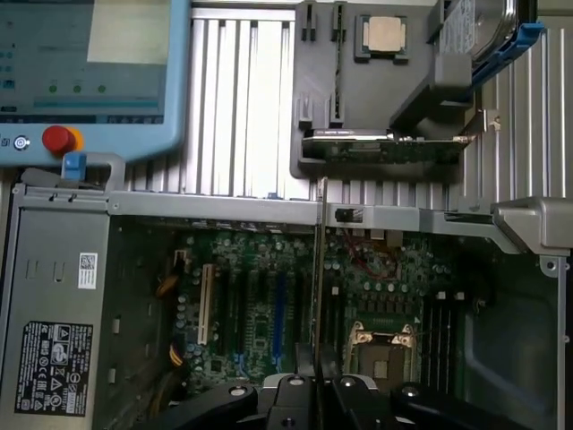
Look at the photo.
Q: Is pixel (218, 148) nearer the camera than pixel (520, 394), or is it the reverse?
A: Looks like pixel (520, 394).
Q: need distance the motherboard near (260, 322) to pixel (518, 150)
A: 373 mm
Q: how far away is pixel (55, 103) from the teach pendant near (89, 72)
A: Best guess: 53 mm.
